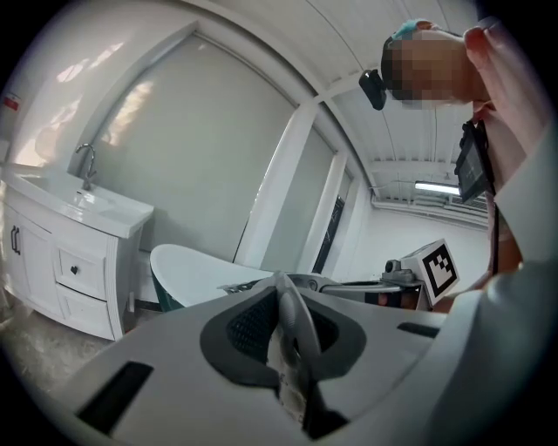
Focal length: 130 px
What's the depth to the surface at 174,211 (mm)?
891 mm.

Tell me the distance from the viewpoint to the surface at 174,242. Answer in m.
0.924 m.

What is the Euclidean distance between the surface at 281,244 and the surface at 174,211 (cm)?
118.7 cm.

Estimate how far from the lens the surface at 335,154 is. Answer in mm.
2034 mm.

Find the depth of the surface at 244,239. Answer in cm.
128.3 cm.

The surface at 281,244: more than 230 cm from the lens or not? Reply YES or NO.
NO.

